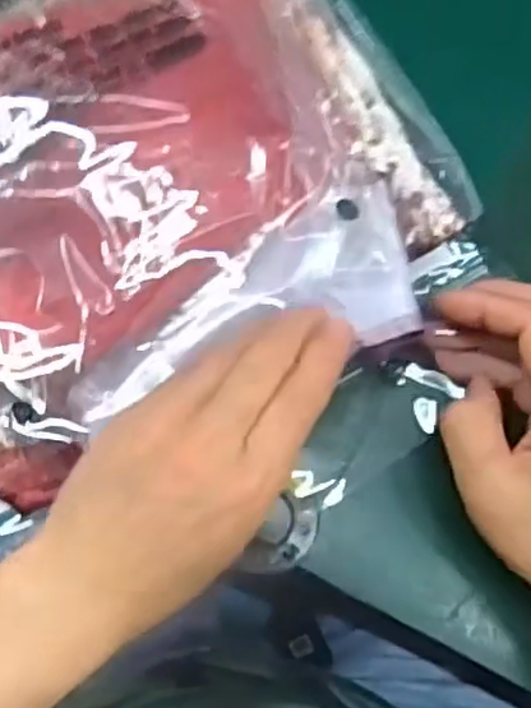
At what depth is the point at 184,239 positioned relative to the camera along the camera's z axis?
1.168 feet

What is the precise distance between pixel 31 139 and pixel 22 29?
0.169 feet

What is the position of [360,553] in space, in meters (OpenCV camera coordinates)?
(0.045, 0.100, 0.402)

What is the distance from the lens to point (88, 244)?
13.90 inches

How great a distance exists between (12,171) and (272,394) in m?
0.158

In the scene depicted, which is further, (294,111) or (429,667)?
(429,667)

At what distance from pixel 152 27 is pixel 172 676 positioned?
13.96 inches

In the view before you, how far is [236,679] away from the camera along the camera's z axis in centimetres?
47.9

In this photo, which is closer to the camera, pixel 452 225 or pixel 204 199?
pixel 204 199

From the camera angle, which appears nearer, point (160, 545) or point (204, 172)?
point (160, 545)

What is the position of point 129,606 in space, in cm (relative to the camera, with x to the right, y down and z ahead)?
(-5.2, 9.7, 29.5)

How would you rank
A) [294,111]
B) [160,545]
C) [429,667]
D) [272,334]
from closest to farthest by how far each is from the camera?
[160,545], [272,334], [294,111], [429,667]

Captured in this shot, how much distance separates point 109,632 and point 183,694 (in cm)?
18.0

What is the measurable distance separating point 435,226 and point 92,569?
0.751 ft

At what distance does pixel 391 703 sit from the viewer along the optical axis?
0.508m

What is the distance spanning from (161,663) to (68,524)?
8.28 inches

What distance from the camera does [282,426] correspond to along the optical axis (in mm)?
321

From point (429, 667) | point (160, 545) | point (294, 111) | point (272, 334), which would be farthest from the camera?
point (429, 667)

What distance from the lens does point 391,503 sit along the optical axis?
403 millimetres

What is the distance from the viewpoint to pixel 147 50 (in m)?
0.363

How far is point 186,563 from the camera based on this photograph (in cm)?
30.0

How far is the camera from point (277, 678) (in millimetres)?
492

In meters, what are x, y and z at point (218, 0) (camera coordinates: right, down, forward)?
(-0.024, -0.160, 0.383)
